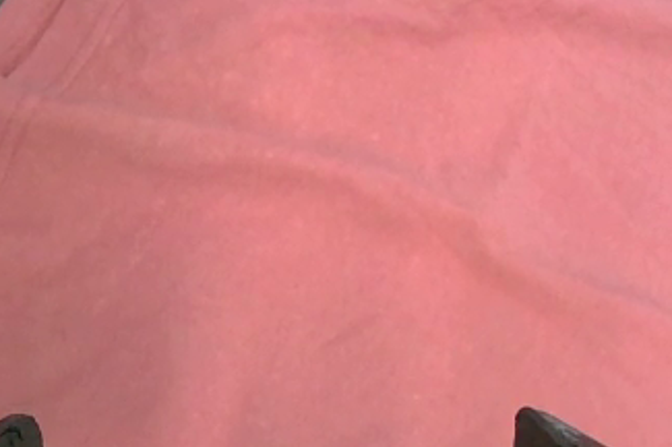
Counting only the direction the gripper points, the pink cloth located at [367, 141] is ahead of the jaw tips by 18.8 centimeters.
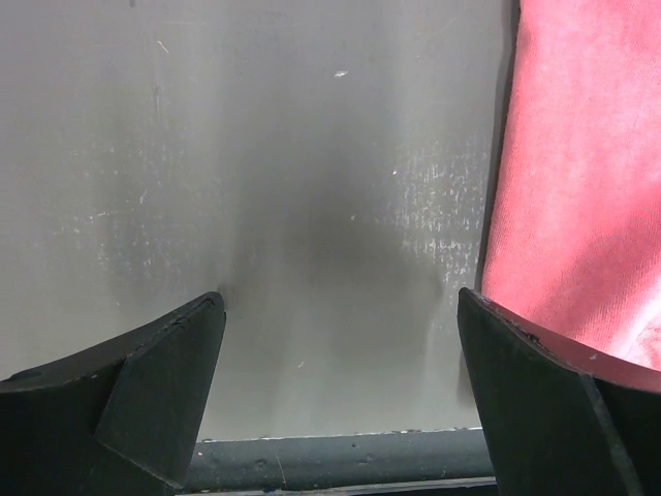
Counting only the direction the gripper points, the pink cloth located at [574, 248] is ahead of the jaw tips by 1.8 centimeters.
